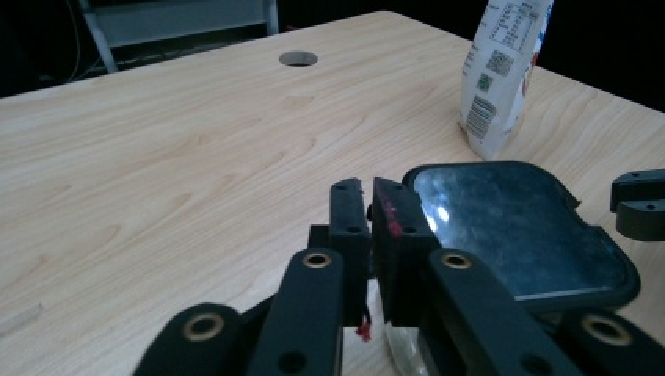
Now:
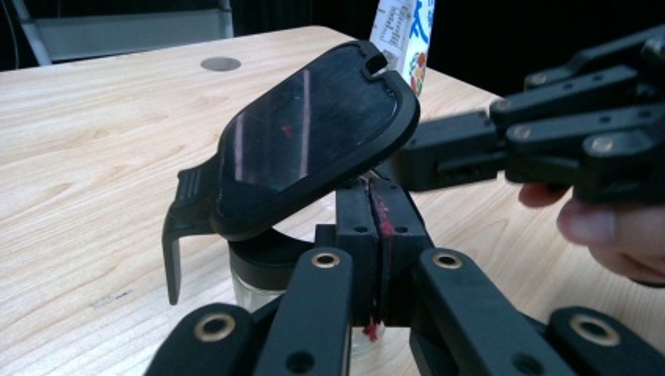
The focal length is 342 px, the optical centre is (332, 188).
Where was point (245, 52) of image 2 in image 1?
[319, 44]
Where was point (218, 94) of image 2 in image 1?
[304, 94]
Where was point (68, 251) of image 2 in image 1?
[205, 265]
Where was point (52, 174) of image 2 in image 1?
[171, 184]
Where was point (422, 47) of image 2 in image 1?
[537, 46]
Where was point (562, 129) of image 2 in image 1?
out of view
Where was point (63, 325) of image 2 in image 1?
hidden
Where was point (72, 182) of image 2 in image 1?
[191, 192]
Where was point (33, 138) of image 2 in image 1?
[146, 146]
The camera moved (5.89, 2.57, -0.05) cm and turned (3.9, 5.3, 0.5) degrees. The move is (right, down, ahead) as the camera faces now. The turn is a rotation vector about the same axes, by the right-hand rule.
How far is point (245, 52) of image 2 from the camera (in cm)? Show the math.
In image 1: (319, 44)
Lens distortion: small
Corrected for the turn = (319, 44) rotated by (-3.9, -5.3, -0.5) degrees = (287, 70)
Disparity in x = 287 − 245 = 42 px
Pixels from centre = 287 − 332 = -45 px
Depth = (focal length × move right − pixels from centre × move ahead) / disparity = (342 × 5.89 − (-45) × (-0.05)) / 42 = (2014.38 − 2.25) / 42 = 2012.13 / 42 = 47.9 cm
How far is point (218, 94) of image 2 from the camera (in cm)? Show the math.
In image 1: (304, 94)
Lens distortion: small
Corrected for the turn = (304, 94) rotated by (-3.9, -5.3, -0.5) degrees = (272, 118)
Disparity in x = 272 − 218 = 54 px
Pixels from centre = 272 − 332 = -60 px
Depth = (focal length × move right − pixels from centre × move ahead) / disparity = (342 × 5.89 − (-60) × (-0.05)) / 54 = (2014.38 − 3) / 54 = 2011.38 / 54 = 37.2 cm
